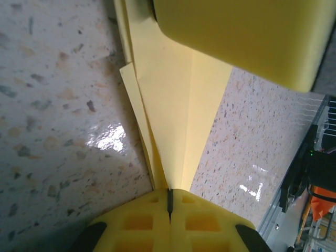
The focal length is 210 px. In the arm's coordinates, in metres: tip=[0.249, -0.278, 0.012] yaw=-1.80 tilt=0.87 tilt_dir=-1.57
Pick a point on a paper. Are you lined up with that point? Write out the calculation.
Paper: at (173, 120)
Spot straight below the gripper: (164, 197)
Offset right in the picture ~ 0.004 m
Offset up in the picture ~ 0.037 m
Picture right, in the arm's axes = (cos(yaw), sin(yaw)) = (cos(-1.80), sin(-1.80)) = (-0.227, -0.974)
Picture up, in the arm's axes = (-sin(yaw), cos(yaw)) = (0.974, -0.227)
Move = offset right * picture right + offset up * picture up = 0.004 * (-0.227, -0.974) + 0.037 * (0.974, -0.227) = (0.035, -0.012) m
New position = tip + move = (0.249, -0.278) + (0.035, -0.012) = (0.284, -0.290) m
Distance to move = sqrt(0.035**2 + (-0.012)**2) = 0.037 m
Lined up (within 0.02 m)? 0.037 >= 0.02, so no
